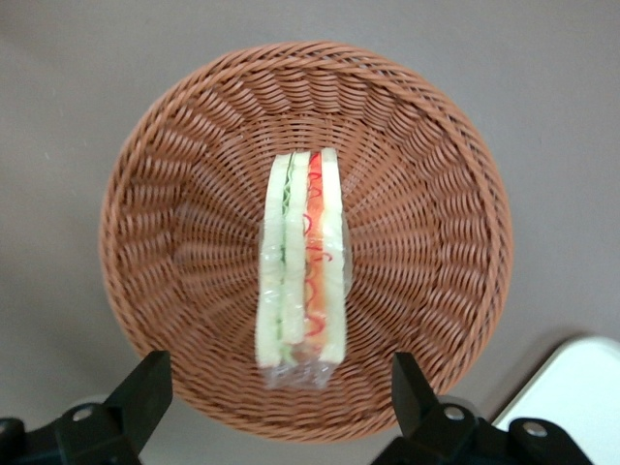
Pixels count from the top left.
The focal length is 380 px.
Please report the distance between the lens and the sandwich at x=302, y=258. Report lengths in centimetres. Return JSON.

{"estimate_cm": 22.2}

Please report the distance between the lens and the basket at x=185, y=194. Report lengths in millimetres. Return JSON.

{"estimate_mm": 304}

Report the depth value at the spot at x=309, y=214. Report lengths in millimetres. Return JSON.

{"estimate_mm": 235}

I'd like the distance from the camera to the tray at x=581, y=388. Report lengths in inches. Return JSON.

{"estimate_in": 13.0}

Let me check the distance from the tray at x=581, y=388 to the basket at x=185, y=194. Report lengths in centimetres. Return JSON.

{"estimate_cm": 38.2}

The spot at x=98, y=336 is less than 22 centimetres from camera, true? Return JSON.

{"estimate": false}

